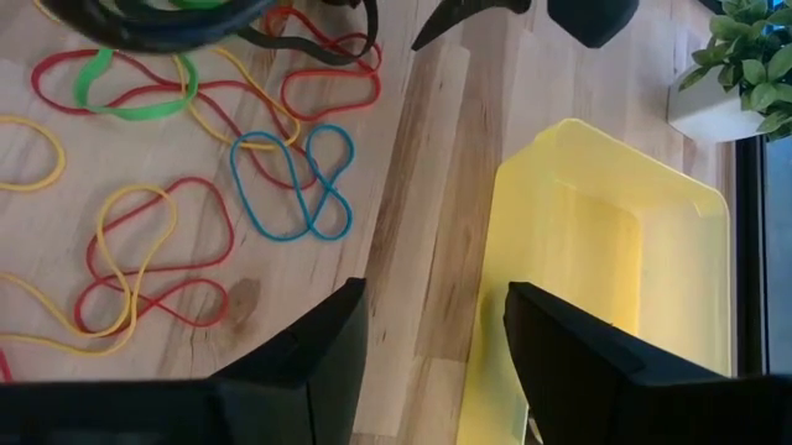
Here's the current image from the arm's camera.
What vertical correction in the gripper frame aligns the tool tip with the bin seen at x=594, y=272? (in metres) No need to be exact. down: 0.10 metres
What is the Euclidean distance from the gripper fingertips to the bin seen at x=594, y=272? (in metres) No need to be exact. 0.27 metres
